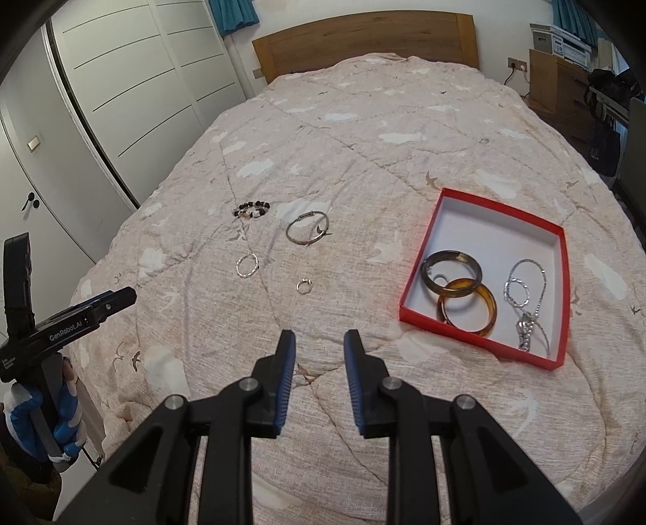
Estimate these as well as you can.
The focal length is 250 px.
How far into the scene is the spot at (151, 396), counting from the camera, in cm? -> 27.1
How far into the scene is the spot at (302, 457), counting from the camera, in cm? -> 19.5
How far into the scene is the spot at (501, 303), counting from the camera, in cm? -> 23.7
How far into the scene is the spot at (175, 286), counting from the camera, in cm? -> 38.7
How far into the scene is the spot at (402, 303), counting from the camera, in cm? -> 24.4
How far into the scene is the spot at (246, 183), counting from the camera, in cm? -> 52.7
